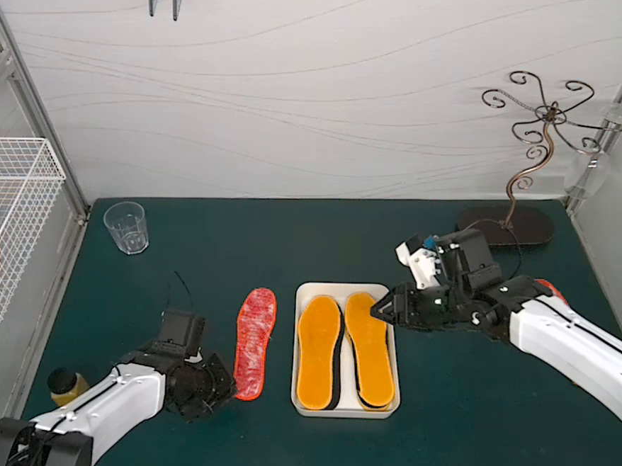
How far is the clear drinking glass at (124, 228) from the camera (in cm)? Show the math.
Physical span ≈ 12.0 cm
Endpoints: (122, 200), (127, 255)
Span in pixels = √((127 − 122)² + (255 − 200)²) = 55 px
Focal length ≈ 520 px
Distance = focal length × physical span ÷ span in pixels = 520 × 12.0 ÷ 55 = 113.5 cm
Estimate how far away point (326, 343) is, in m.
0.98
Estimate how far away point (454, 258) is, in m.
0.70
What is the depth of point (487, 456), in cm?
88.8
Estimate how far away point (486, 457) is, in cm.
88.8
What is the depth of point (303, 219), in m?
1.15
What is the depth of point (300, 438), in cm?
89.9
